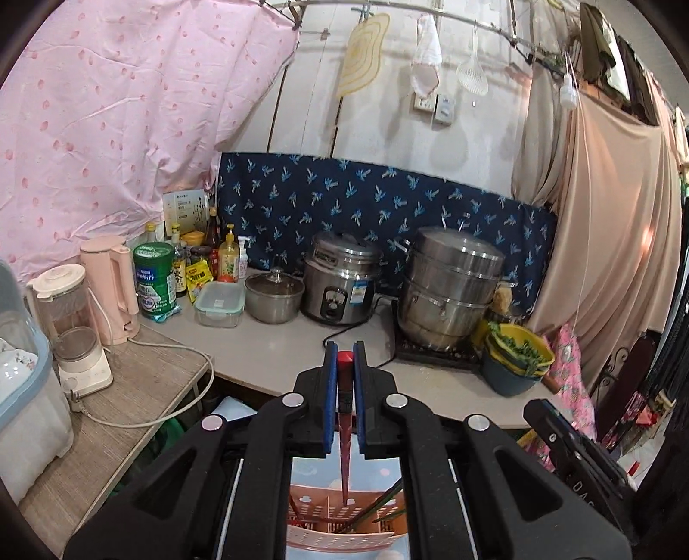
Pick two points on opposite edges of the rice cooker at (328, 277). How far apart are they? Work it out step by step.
Physical size: about 21.9 cm
Edge pixels: (304, 275), (374, 282)
Size in pixels = sqrt((374 - 304)^2 + (282 - 275)^2) = 70 px
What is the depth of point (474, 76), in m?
0.659
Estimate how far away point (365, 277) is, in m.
0.793
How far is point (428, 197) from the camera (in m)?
0.918
